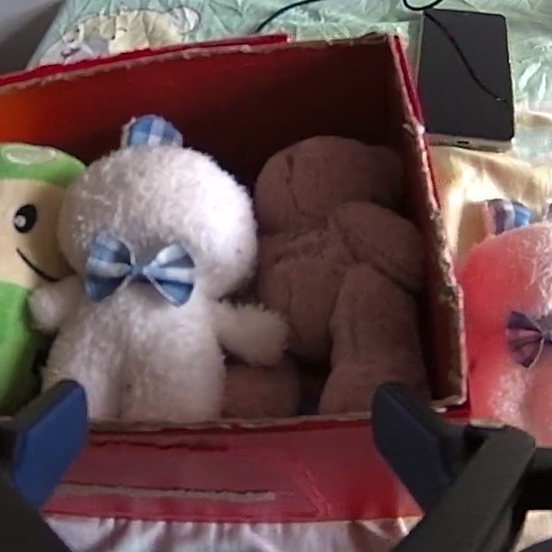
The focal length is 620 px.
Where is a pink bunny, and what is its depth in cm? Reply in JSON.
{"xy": [534, 304], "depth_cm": 26.3}
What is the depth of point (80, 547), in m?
0.280
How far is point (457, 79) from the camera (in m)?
0.440
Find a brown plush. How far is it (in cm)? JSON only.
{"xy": [341, 263], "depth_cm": 24.6}
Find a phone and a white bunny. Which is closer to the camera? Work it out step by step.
Phone: pixel (467, 79), depth ≈ 43.8 cm
White bunny: pixel (157, 271), depth ≈ 22.5 cm
Compare the depths: 22.5 < 43.8
Answer: white bunny
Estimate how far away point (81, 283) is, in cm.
23.8
